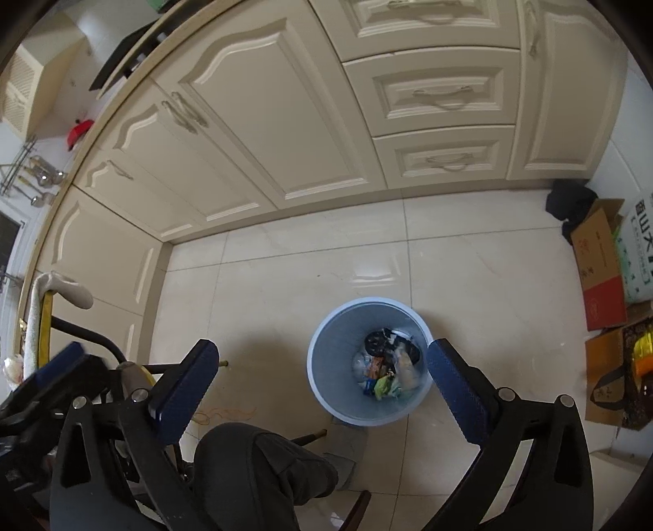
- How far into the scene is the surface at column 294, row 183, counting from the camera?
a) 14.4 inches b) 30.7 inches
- b
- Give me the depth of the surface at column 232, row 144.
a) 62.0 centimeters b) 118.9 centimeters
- a
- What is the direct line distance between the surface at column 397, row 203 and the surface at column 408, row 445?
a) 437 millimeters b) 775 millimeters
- b
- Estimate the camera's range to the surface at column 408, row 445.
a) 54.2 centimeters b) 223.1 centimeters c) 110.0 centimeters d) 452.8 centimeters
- a
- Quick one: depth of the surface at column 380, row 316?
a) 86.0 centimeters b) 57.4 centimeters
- b
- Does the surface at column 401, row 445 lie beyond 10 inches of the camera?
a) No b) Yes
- b
